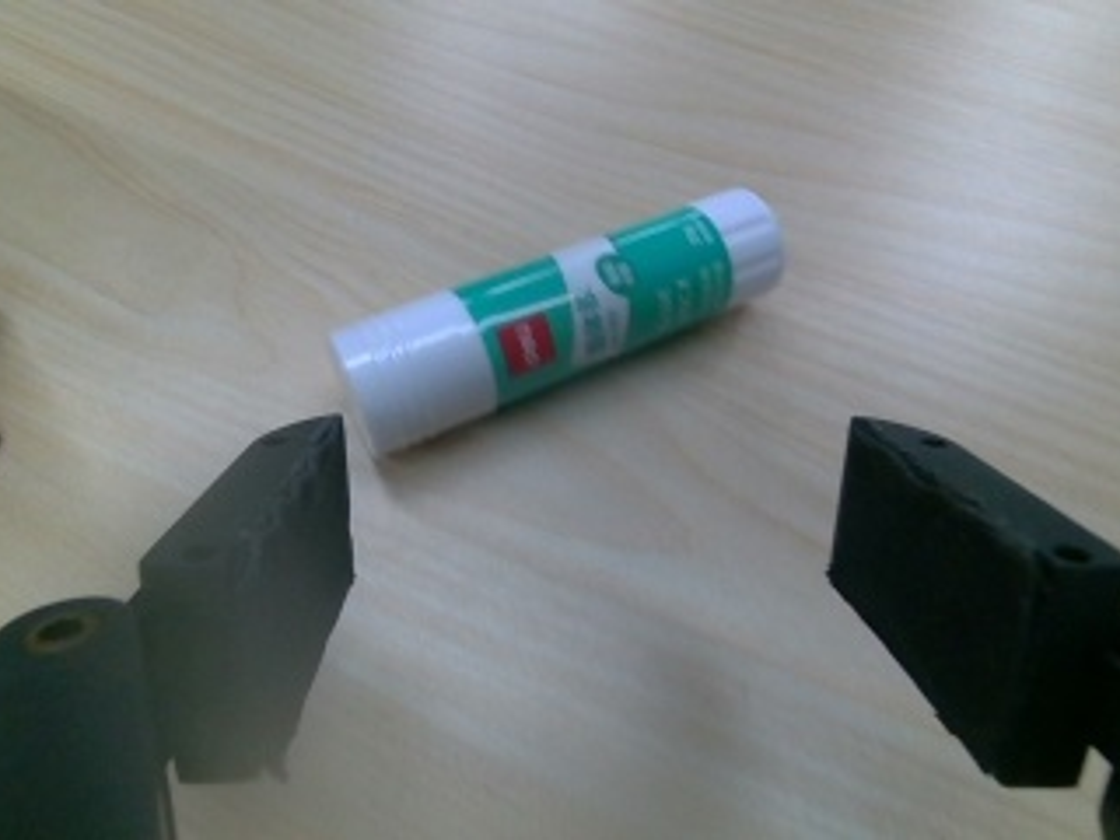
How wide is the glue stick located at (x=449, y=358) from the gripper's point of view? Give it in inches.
Something like 0.9 in.
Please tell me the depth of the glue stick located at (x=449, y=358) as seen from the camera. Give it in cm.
14.2 cm.
